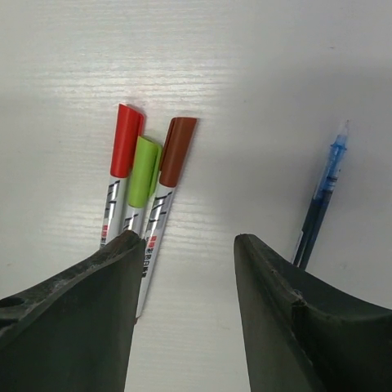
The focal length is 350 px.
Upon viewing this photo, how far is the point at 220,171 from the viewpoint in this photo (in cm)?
21.0

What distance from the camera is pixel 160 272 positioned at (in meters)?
0.232

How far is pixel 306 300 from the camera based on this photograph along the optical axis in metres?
0.075

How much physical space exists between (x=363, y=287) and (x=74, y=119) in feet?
0.675

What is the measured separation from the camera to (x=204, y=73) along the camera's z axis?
0.645 feet

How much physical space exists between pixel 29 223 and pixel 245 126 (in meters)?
0.153

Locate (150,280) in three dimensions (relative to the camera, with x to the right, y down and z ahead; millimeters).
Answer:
(-30, 56, 234)

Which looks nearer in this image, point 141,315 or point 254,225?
point 254,225

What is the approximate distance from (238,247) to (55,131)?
0.140m

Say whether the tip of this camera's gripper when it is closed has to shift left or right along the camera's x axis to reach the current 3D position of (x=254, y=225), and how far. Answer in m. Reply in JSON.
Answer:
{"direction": "right", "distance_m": 0.039}

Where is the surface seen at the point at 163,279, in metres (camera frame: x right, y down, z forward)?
(-0.022, 0.055, 0.233)

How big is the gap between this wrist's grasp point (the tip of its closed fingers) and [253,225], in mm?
78

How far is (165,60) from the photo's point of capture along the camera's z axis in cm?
19.7

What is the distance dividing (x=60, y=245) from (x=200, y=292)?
0.098 metres

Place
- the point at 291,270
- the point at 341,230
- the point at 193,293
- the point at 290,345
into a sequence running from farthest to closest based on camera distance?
the point at 193,293 → the point at 341,230 → the point at 291,270 → the point at 290,345

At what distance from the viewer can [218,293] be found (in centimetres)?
23.1

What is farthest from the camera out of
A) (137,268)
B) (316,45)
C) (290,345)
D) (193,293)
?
(193,293)

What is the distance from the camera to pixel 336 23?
0.602ft

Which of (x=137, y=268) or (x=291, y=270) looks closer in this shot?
(x=291, y=270)

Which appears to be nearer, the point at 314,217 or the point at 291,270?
the point at 291,270

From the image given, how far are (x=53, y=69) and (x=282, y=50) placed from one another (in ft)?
0.432

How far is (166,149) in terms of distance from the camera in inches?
7.99

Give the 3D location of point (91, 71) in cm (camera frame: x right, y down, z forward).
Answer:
(-6.0, -7.2, 20.2)

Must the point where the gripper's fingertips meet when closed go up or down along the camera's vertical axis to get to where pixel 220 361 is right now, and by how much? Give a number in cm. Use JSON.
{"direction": "down", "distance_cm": 9.8}

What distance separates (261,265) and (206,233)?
4.75 inches

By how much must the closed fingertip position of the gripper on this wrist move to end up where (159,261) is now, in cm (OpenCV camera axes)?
(-2.0, 2.5, 8.0)

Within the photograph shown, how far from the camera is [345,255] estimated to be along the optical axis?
0.216 meters
